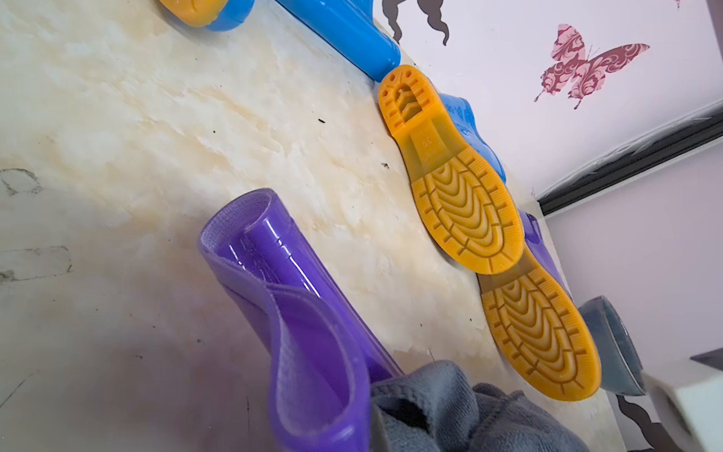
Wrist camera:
1. Estimate depth: the spot at pixel (86, 405).
Its depth is about 137 millimetres.
2. Which is nearer to the camera, would you say: the spot at pixel (208, 134) or the spot at pixel (693, 230)?
Looks like the spot at pixel (208, 134).
3. Relative to the camera, is the spot at pixel (597, 124) farther off than the spot at pixel (440, 179)? (yes/no)
Yes.
